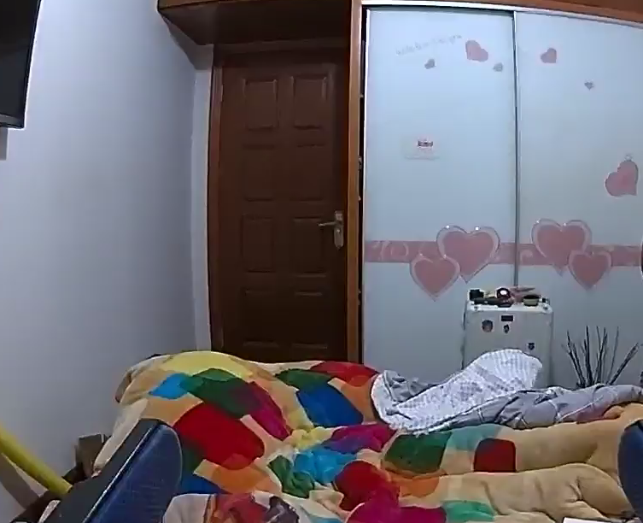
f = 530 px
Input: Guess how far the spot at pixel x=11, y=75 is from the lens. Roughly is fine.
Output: about 1.3 m
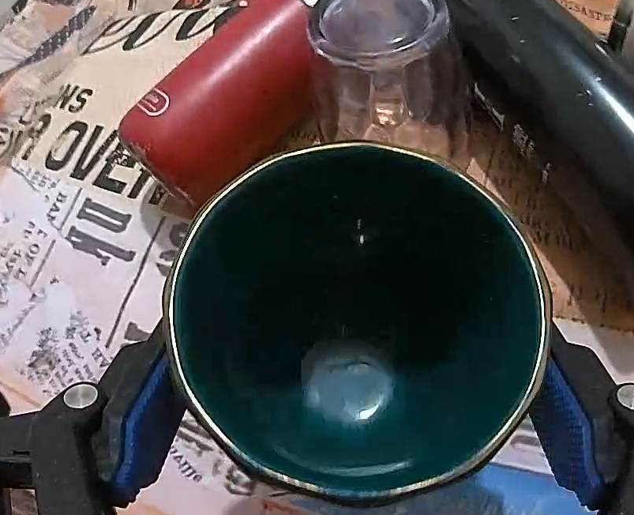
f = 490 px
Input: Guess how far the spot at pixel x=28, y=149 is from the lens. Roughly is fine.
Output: about 0.3 m
